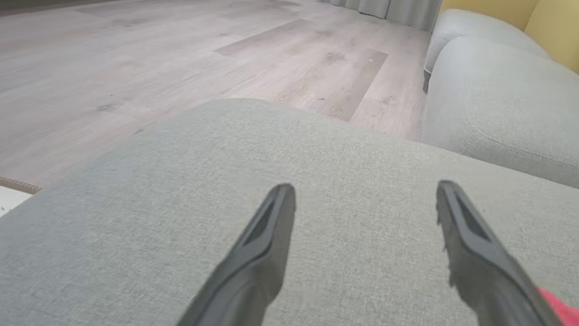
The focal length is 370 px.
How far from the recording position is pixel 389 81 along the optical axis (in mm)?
1867

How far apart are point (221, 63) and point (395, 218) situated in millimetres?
1486

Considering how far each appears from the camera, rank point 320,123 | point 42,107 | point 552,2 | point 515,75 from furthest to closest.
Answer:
point 552,2, point 42,107, point 515,75, point 320,123

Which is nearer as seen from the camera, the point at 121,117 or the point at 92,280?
the point at 92,280

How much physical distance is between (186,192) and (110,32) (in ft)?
5.568

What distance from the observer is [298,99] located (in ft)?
4.781

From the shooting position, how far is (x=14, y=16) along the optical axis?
1741mm

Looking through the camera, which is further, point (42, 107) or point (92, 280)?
point (42, 107)

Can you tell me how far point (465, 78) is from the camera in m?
0.907

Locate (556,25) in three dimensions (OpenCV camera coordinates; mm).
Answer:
(1449, -762, 1744)

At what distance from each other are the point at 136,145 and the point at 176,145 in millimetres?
40

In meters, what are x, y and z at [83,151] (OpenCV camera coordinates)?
(-0.494, -0.029, 0.995)

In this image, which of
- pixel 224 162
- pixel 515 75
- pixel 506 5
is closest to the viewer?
pixel 224 162

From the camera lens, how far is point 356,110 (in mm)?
1462

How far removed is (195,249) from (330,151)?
18.6cm

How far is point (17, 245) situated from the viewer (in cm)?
27.2

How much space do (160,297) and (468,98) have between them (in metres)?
0.753

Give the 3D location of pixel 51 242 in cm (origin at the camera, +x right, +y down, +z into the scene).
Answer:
(-15.6, 5.3, 27.3)

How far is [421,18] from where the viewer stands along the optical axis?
343.1 cm

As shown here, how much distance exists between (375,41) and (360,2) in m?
1.219

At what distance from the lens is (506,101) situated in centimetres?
72.2

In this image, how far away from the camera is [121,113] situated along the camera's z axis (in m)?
1.178

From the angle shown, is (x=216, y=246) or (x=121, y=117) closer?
(x=216, y=246)
